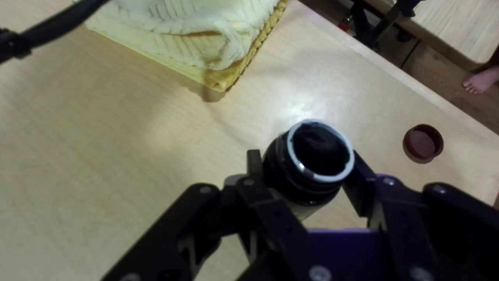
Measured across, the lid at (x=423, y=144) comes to 4.3 centimetres.
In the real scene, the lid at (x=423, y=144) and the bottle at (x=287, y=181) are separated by 25.9 centimetres, point to point.
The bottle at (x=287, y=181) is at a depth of 14.4 centimetres.
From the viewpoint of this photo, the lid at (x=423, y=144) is 33.0 centimetres away.
